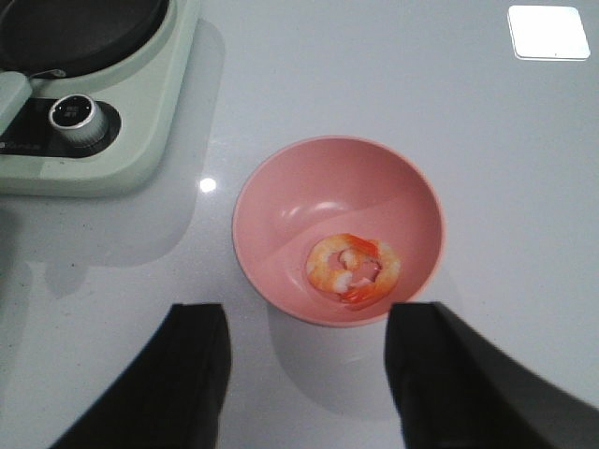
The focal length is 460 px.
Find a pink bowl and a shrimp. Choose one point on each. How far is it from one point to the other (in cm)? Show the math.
Pink bowl: at (325, 186), depth: about 34.2 cm
Shrimp: at (329, 280), depth: about 32.2 cm
Gap in the image plane: about 6.7 cm
Depth gap = 34.2 - 32.2 = 2.0 cm
Distance = sqrt(gap in the image plane^2 + depth gap^2) = sqrt(6.7^2 + 2.0^2) = 7.0 cm
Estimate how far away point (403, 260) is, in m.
0.318
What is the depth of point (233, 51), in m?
0.449
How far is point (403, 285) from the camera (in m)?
0.301
